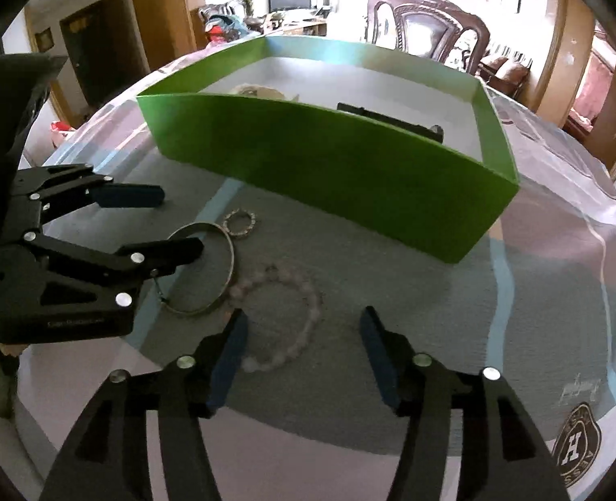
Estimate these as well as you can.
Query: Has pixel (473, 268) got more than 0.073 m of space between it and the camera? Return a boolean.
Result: True
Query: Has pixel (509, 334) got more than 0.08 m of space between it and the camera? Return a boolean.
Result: True
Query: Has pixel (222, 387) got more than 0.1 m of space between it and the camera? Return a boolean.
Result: False
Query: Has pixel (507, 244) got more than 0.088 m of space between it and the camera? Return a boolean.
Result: True
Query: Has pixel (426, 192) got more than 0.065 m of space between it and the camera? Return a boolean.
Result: True
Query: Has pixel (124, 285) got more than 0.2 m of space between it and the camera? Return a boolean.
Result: False
